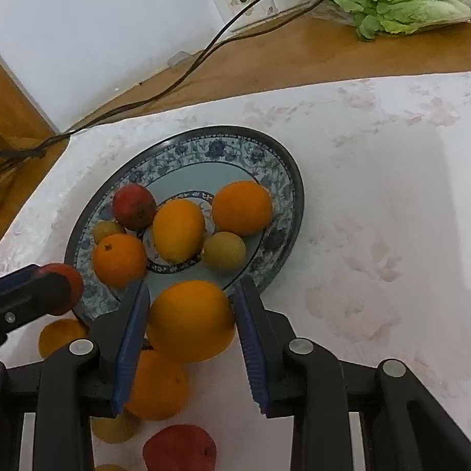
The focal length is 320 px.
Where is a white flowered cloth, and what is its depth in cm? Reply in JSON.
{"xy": [448, 249], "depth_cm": 12.2}
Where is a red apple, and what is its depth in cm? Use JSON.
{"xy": [134, 205], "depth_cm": 21.0}
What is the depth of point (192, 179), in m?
0.240
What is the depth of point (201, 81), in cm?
37.7
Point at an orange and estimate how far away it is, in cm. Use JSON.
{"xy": [191, 325], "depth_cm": 10.8}
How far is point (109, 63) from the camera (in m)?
0.446
